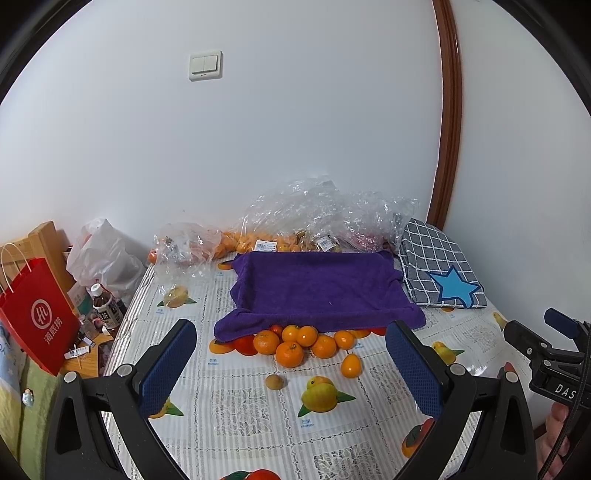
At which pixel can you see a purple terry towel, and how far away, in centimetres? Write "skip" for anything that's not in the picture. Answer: (318, 288), 48.0 cm
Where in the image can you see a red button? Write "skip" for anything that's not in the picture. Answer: skip
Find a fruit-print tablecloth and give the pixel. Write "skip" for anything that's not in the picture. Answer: (240, 406)
